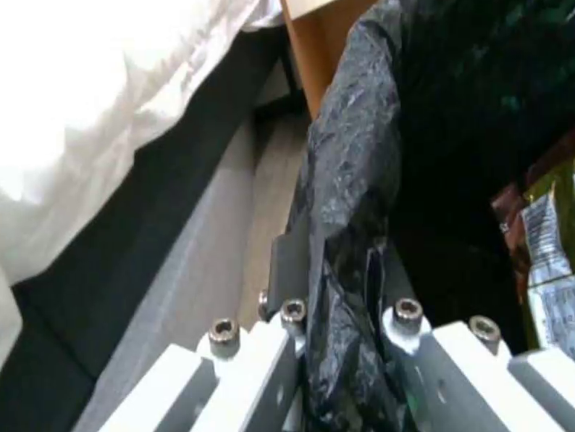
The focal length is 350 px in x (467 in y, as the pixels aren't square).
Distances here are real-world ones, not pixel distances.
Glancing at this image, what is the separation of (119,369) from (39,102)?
0.732 ft

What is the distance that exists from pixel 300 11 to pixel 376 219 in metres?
0.804

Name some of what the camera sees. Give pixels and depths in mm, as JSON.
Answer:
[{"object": "wrapper", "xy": [572, 245], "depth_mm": 184}]

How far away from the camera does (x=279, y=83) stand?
48.79 inches

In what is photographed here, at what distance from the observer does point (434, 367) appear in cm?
7.8

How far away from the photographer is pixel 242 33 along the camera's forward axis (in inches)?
31.01

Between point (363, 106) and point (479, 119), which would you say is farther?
point (479, 119)

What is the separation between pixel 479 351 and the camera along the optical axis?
72 mm

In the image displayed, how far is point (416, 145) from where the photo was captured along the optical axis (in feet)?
0.608

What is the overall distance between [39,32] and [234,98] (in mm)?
451

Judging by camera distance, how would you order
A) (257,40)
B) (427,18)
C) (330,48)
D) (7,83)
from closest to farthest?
1. (427,18)
2. (7,83)
3. (257,40)
4. (330,48)

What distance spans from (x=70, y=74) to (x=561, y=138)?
0.373 meters

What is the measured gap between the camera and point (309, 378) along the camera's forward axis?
3.36 inches

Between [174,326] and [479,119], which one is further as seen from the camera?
[174,326]

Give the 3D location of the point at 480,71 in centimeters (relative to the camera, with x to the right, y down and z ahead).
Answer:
(9.2, -5.2, 16.6)

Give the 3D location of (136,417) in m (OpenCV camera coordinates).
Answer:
(-0.029, 0.029, 0.068)

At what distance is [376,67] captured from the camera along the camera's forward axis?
118mm

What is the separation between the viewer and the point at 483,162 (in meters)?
0.199
